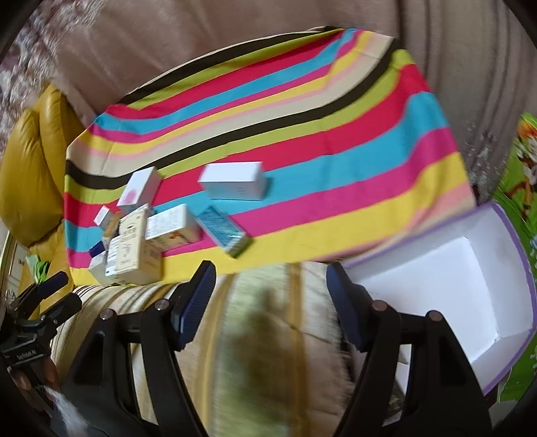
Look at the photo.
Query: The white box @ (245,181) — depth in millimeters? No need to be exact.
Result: 254 millimeters
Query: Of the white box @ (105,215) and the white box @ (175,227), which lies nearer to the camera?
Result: The white box @ (175,227)
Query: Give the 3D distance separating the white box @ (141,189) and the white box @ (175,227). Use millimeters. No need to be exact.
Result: 152 millimeters
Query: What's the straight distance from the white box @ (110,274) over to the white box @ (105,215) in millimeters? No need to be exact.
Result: 145 millimeters
